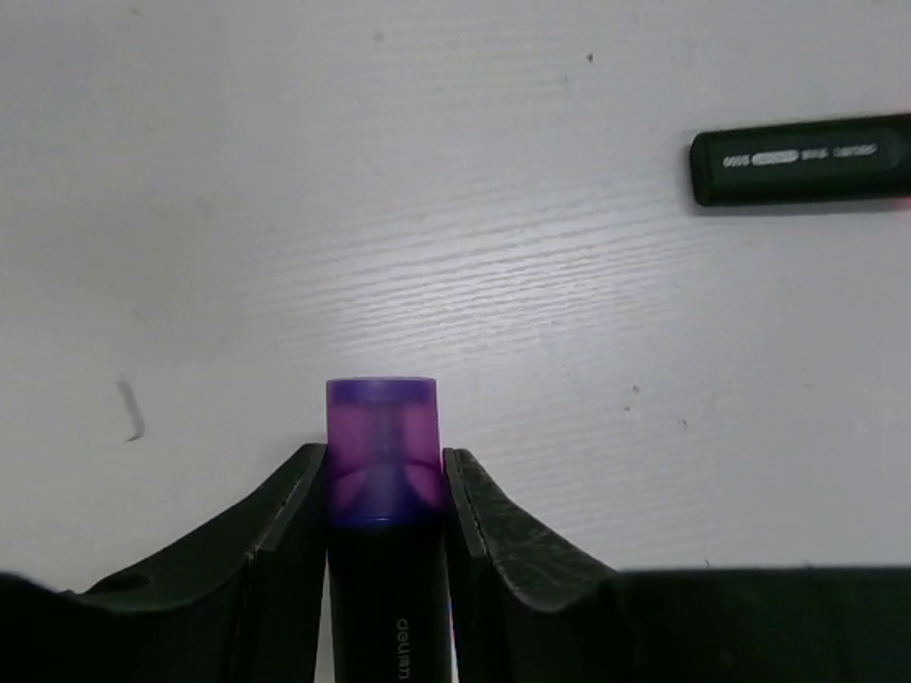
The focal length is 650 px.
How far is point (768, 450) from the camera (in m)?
0.20
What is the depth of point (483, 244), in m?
0.20
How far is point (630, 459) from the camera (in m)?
0.20
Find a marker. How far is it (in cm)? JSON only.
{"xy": [862, 157], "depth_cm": 19.9}
